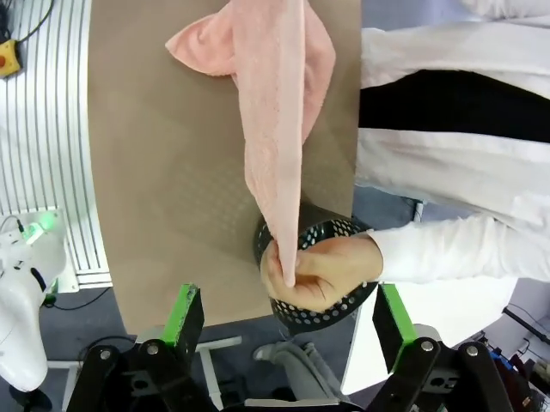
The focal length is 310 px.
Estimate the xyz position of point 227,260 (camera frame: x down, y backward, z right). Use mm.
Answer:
(113, -703, -113)

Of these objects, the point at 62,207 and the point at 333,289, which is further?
the point at 62,207

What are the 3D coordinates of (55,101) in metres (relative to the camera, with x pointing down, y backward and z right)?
(-0.262, -0.575, -0.527)

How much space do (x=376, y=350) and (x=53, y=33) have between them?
4.591ft

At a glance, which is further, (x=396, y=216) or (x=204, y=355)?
(x=396, y=216)

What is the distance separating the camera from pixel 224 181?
2.113 ft

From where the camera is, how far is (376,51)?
23.89 inches

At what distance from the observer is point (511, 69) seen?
332 mm

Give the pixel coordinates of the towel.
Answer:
(275,112)

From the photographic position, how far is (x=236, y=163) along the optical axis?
64.0cm

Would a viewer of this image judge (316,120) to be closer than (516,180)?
No

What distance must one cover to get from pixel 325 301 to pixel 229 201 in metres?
0.388

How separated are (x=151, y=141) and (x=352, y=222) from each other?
0.414 m

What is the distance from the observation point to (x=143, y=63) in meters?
0.514

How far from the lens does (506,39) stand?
0.335 m

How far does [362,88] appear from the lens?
67.9 cm

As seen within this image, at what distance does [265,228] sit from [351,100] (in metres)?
0.356

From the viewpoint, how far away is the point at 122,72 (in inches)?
19.84
